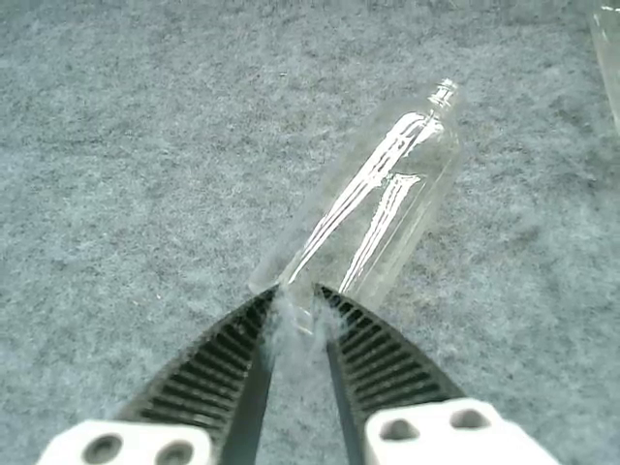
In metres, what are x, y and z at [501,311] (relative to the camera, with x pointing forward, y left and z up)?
(0.162, -0.071, -0.029)

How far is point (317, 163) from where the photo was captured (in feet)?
0.635

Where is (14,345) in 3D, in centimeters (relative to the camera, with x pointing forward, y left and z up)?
(17.3, 11.7, -4.5)

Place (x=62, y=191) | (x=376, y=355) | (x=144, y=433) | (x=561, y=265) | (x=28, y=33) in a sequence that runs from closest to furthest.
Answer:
(x=144, y=433)
(x=376, y=355)
(x=561, y=265)
(x=62, y=191)
(x=28, y=33)

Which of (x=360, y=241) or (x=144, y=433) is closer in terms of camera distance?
(x=144, y=433)

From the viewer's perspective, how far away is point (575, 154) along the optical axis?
0.184 meters

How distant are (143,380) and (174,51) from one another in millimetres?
161

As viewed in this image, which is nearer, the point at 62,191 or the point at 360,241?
the point at 360,241

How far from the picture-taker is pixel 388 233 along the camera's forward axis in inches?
6.97

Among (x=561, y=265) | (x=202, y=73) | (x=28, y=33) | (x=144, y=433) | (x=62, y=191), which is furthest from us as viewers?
(x=28, y=33)

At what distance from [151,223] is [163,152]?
3.6cm

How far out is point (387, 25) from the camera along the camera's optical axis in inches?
8.71

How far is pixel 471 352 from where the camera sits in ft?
0.516

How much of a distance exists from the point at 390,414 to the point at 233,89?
0.584 feet

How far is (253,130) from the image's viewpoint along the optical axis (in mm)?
203

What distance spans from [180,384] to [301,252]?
94mm

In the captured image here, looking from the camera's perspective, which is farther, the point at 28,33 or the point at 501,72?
the point at 28,33

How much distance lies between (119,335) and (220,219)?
0.197ft

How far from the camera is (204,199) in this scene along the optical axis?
0.191m

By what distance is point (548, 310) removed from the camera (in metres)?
0.161

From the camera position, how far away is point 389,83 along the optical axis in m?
0.207

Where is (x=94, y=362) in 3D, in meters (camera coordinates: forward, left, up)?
(0.167, 0.082, -0.050)
